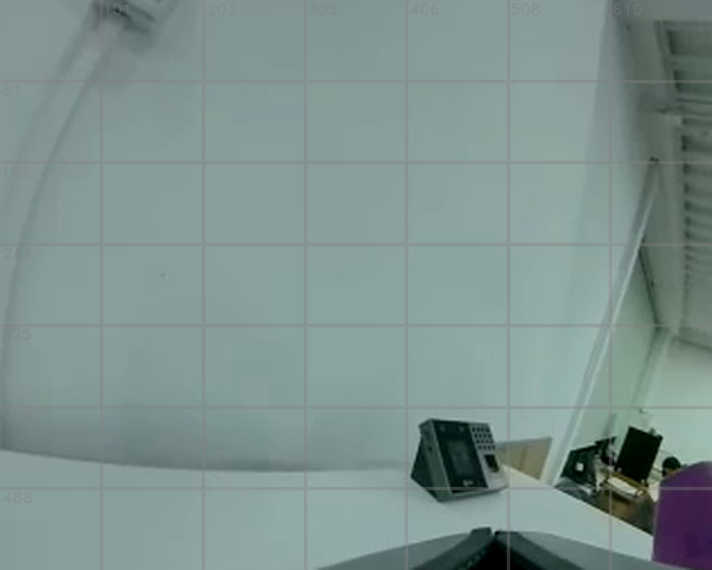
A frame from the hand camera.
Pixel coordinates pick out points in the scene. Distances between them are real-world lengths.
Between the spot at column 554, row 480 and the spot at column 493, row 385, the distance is 113 centimetres.
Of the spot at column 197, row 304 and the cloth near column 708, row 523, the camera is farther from the spot at column 197, row 304.
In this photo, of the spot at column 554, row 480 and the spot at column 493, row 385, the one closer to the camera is the spot at column 493, row 385.
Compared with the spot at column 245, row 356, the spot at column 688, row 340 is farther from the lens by 256 centimetres.
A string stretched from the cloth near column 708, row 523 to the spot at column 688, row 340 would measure 501 centimetres.
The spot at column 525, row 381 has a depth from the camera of 102 centimetres.
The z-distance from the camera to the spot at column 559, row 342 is 113 centimetres.
